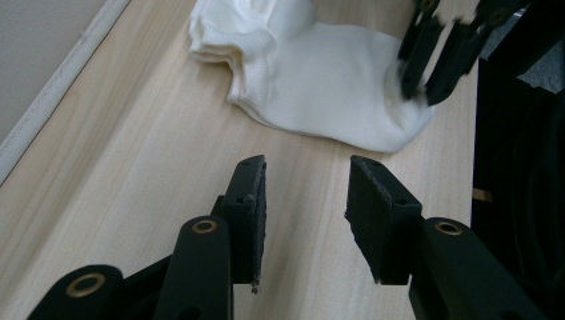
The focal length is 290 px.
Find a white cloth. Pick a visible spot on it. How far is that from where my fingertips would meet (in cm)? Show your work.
Where the fingertips would meet: at (307, 179), depth ~ 11.4 cm
White cloth: at (316, 83), depth ~ 18.3 cm
Ahead = object depth - fingertip depth = 18.3 - 11.4 = 6.9 cm
Right of the fingertips ~ 1.2 cm
Down from the fingertips ~ -5.6 cm
Total distance = sqrt(ahead**2 + right**2 + down**2) = sqrt(6.9**2 + 1.2**2 + (-5.6)**2) = 9.0 cm
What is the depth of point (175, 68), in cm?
17.6
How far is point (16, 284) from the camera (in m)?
0.130
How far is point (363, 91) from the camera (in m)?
0.184
